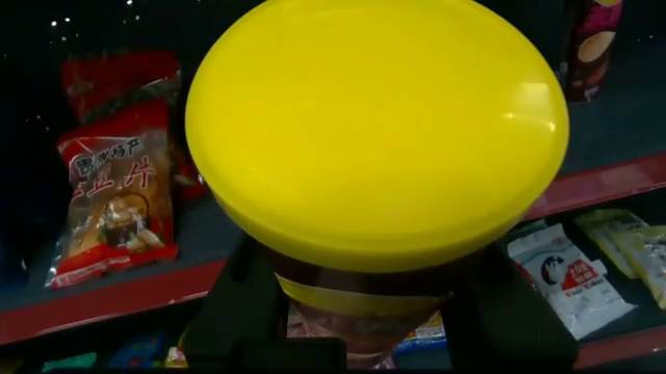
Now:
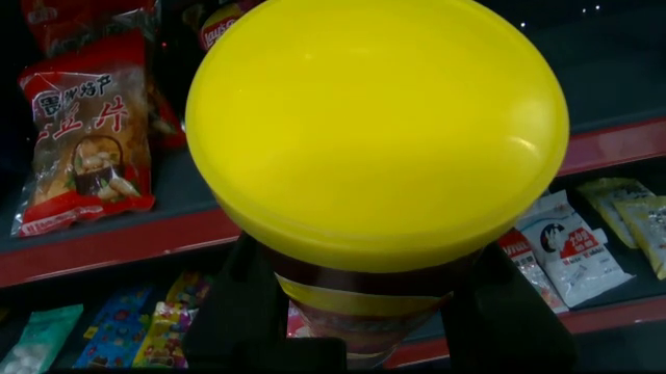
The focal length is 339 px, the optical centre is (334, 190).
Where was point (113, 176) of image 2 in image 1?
[140, 228]
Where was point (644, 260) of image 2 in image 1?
[644, 289]
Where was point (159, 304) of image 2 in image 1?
[172, 350]
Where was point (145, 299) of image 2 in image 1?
[157, 345]
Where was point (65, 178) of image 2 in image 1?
[96, 232]
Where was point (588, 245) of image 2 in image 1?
[588, 277]
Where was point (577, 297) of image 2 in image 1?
[582, 329]
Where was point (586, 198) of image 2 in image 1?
[583, 230]
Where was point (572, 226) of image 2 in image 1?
[571, 259]
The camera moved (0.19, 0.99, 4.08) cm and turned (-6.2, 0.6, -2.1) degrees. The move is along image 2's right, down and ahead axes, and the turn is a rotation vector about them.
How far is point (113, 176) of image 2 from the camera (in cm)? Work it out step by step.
Same point in image 1: (140, 228)
Lens distortion: small
Corrected for the turn = (140, 228) rotated by (6.2, -0.6, 2.1) degrees = (136, 184)
Shift in x = 136 - 113 = 23 px
Pixels from centre = 136 - 334 = -198 px
Depth = (focal length * move right - pixels from centre * move ahead) / shift = (339 * 0.19 - (-198) * 4.08) / 23 = (64.41 - (-807.84)) / 23 = 872.25 / 23 = 37.9 cm
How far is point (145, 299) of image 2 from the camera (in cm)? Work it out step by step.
Same point in image 1: (157, 345)
Lens distortion: small
Corrected for the turn = (157, 345) rotated by (6.2, -0.6, 2.1) degrees = (155, 297)
Shift in x = 155 - 145 = 10 px
Pixels from centre = 155 - 334 = -179 px
Depth = (focal length * move right - pixels from centre * move ahead) / shift = (339 * 0.19 - (-179) * 4.08) / 10 = (64.41 - (-730.32)) / 10 = 794.73 / 10 = 79.5 cm
